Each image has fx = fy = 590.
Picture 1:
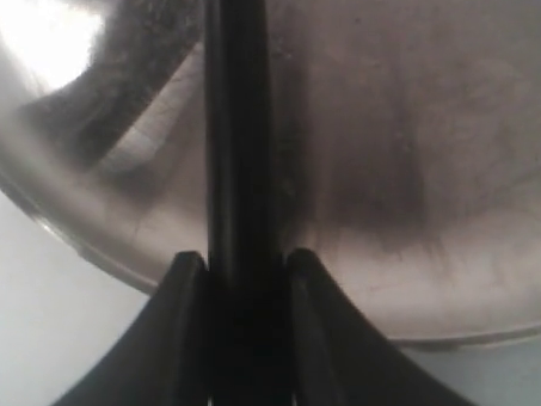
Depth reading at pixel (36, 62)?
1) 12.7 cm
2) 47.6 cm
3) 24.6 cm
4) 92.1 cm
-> 1
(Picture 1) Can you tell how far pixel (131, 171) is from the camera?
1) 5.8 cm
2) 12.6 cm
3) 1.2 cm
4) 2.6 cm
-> 2
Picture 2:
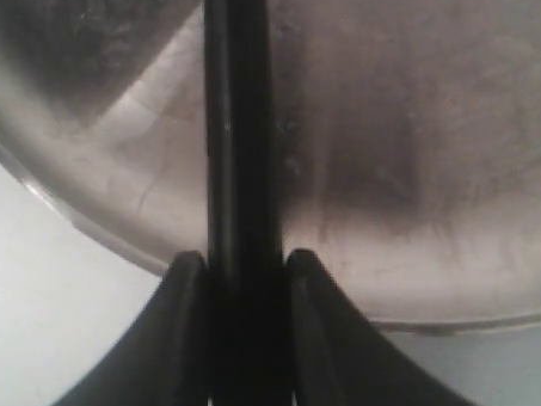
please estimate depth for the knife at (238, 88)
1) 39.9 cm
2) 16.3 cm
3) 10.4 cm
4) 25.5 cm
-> 3
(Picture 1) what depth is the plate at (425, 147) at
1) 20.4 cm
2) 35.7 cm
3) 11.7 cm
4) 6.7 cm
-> 3
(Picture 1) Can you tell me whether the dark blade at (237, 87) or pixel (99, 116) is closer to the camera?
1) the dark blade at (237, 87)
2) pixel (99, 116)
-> 1
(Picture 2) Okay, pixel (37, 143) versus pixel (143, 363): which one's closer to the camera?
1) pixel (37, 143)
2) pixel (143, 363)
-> 2
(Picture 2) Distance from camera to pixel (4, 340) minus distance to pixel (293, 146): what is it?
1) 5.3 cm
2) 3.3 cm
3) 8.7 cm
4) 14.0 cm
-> 2
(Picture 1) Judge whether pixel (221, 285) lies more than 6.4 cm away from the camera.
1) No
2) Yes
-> 2
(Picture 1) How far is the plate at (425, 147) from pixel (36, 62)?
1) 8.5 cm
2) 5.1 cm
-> 1
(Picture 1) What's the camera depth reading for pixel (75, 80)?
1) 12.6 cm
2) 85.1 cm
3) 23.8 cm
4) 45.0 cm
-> 1
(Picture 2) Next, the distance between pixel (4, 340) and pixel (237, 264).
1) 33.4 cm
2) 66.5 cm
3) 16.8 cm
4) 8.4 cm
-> 4
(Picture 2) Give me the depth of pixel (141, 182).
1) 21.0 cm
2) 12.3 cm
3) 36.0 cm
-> 2
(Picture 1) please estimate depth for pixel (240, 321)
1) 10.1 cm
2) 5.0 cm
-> 1
